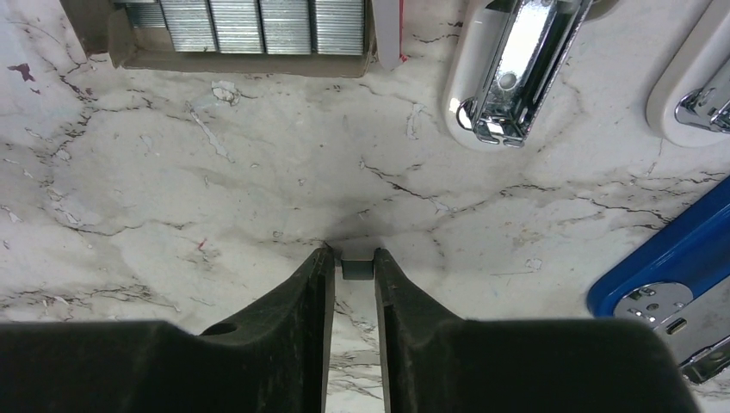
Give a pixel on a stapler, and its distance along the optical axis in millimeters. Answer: (680,249), 132 millimetres
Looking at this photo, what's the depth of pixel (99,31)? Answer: About 91 millimetres
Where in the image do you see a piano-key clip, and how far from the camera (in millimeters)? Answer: I can't tell, because I don't see any piano-key clip.
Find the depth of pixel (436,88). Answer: About 111 millimetres
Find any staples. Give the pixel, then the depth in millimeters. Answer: (250,21), 97 millimetres
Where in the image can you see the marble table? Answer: (215,172)
